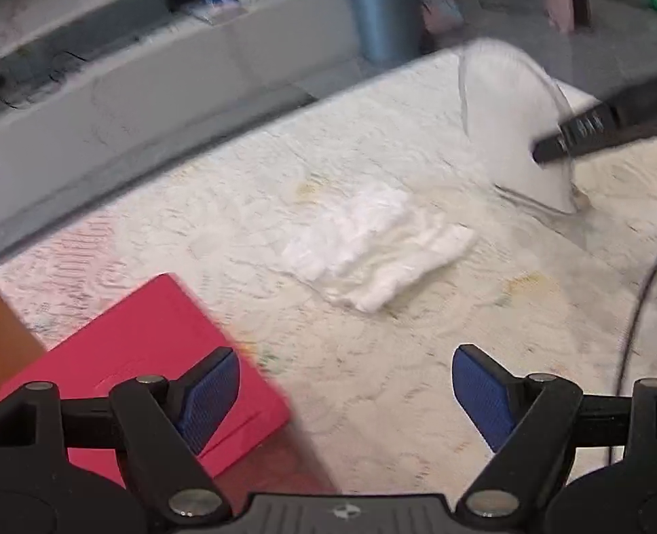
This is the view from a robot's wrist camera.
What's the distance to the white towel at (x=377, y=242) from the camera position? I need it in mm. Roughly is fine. Around 383 millimeters.
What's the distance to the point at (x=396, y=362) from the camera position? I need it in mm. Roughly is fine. Around 335 millimeters.
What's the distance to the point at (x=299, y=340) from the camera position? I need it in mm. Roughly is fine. Around 367 millimeters.
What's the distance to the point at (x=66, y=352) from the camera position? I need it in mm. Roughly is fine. Around 234 millimeters.
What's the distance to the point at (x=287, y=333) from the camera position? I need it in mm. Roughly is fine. Around 374 millimeters.
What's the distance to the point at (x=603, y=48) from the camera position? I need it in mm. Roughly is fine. Around 1553 millimeters.
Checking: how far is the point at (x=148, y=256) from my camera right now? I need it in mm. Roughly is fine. 482 millimeters or so.
